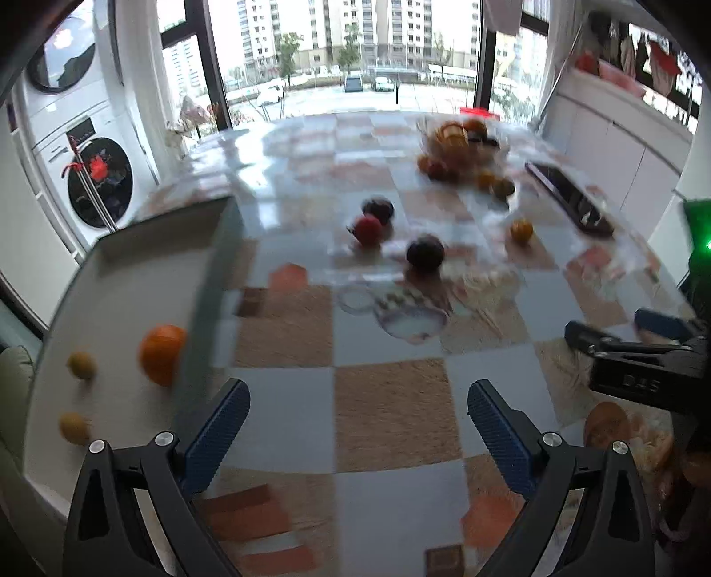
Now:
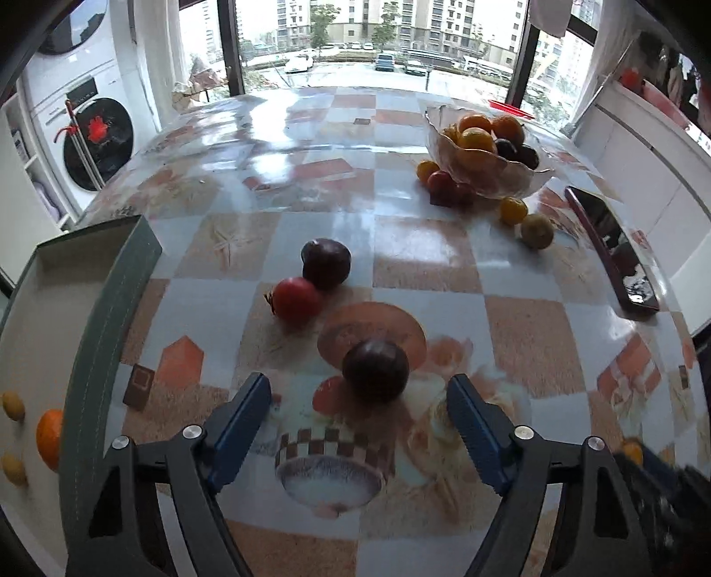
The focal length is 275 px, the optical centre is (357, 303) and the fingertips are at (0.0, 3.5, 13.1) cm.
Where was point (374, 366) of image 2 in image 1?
[425, 247]
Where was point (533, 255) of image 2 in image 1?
[504, 203]
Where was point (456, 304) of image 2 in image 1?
[461, 229]
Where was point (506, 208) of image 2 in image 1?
[481, 178]
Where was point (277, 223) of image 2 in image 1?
[333, 200]
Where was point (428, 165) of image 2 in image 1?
[424, 159]
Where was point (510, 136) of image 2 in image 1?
[477, 132]
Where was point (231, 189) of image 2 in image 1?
[286, 185]
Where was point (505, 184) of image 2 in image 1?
[478, 163]
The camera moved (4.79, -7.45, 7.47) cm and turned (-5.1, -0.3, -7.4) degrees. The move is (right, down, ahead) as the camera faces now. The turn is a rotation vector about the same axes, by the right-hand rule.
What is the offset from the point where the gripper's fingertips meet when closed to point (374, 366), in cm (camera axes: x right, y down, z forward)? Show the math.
Same point in image 1: (425, 247)
Lens distortion: small
Corrected for the turn = (425, 247) rotated by (5.1, 0.3, 7.4) degrees = (436, 231)
Parallax in y = 231 - 366 = -135 px
Pixels from centre = 231 - 303 = -72 px
Depth = (focal length * move down - pixels from centre * move ahead) / parallax = (275 * (-7.45) - (-72) * 7.47) / (-135) = (-2048.75 - (-537.84)) / (-135) = -1510.91 / (-135) = 11.2 cm
Right of the camera = (x - centre x) * depth / focal length = (374 - 357) * 11.2 / 275 = 0.7 cm
Down from the camera = (y - centre y) * depth / focal length = (366 - 303) * 11.2 / 275 = 2.6 cm
From the fingertips = (right, down, depth) - fingertips = (0.7, 2.6, 11.2) - (0.0, 3.5, 13.1) = (0.7, -0.9, -1.9) cm
Between the fingers? maybe
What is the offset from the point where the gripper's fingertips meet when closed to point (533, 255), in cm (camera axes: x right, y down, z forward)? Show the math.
Same point in image 1: (504, 203)
Lens distortion: too large to triangulate
Estimated depth ~ 17.0 cm
Right of the camera ~ 12.9 cm
Down from the camera ~ -3.5 cm
From the fingertips = (right, down, depth) - fingertips = (12.9, -3.5, 17.0) - (0.0, 3.5, 13.1) = (12.9, -7.0, 3.9) cm
Between the fingers? no
